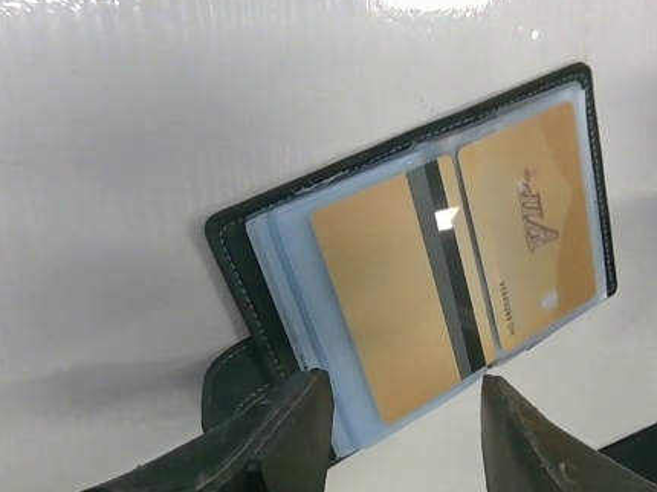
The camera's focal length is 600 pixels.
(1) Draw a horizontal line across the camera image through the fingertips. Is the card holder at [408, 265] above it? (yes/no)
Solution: yes
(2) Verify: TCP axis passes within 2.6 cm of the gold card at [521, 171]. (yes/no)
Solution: no
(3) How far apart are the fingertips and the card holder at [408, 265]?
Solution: 6.5 cm
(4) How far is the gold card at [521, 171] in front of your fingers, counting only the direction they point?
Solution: 9.8 cm
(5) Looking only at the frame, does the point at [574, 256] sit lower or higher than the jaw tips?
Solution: higher
